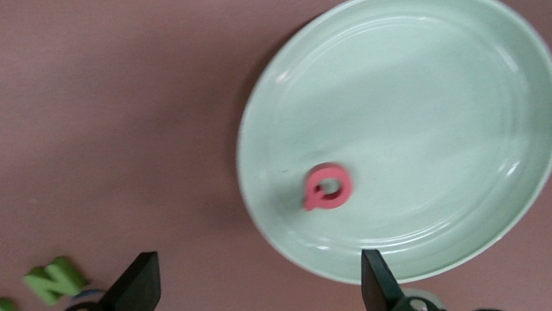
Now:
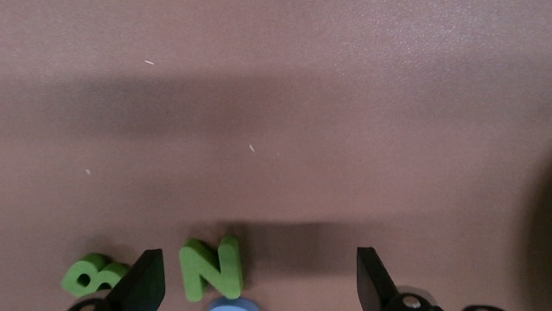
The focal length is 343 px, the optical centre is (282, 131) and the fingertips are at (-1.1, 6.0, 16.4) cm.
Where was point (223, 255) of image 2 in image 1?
[54, 271]
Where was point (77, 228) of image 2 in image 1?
out of view
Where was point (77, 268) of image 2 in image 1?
out of view
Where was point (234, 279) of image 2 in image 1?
[71, 283]
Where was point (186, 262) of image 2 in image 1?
[33, 284]
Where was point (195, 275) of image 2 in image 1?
[43, 289]
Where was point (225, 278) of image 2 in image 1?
[65, 284]
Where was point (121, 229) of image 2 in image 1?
out of view
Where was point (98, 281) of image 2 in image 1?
out of view
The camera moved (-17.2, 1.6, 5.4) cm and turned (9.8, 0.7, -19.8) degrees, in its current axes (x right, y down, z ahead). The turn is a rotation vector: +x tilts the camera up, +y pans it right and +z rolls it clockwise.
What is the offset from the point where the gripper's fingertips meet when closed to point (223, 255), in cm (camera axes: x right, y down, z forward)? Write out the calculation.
Match in image 1: (54, 271)
Lens distortion: small
Corrected for the turn = (54, 271) rotated by (-9.8, -0.7, 19.8) degrees = (-15, 249)
Parallax in x = -15 - 223 = -238 px
Pixels from centre = -15 - 282 = -297 px
Depth = (focal length · move right - pixels from centre · move ahead) / parallax = (343 · (-17.2) - (-297) · 5.4) / (-238) = (-5899.6 - (-1603.8)) / (-238) = -4295.8 / (-238) = 18.0 cm
Right of the camera = (x - centre x) · depth / focal length = (223 - 282) · 18.0 / 343 = -3.1 cm
Down from the camera = (y - centre y) · depth / focal length = (255 - 131) · 18.0 / 343 = 6.5 cm
From the fingertips = (right, down, depth) - fingertips = (-3.1, 6.5, 18.0) - (-1.1, 6.0, 16.4) = (-2.0, 0.5, 1.6) cm
Between the fingers? no
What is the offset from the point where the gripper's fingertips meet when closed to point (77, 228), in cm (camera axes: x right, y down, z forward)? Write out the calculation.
Match in image 1: out of view, so can't triangulate
Estimated depth ≈ 18.3 cm
Right of the camera ≈ -11.1 cm
Down from the camera ≈ 5.2 cm
From the fingertips = (right, down, depth) - fingertips = (-11.1, 5.2, 18.3) - (-1.1, 6.0, 16.4) = (-10.0, -0.8, 1.9) cm
Between the fingers? no
